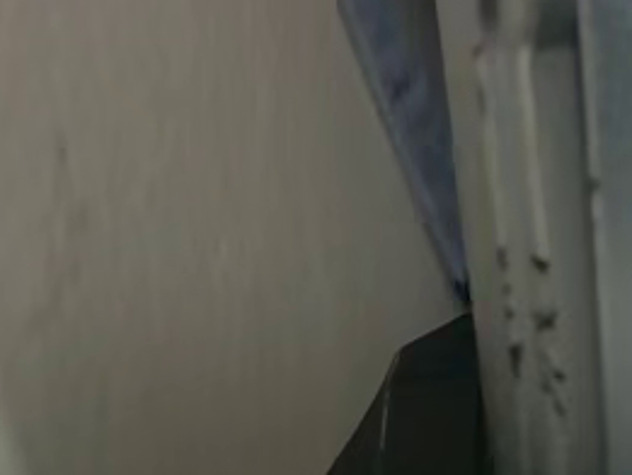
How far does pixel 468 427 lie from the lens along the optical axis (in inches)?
2.76

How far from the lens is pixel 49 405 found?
9.0 cm

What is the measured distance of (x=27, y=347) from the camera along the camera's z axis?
0.091 m

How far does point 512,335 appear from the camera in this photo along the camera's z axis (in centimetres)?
5.7

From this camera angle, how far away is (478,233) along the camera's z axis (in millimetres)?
58

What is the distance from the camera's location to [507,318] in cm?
5.7

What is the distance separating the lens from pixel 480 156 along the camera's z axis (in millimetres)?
58

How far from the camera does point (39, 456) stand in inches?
3.48

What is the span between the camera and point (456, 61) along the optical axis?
0.059m
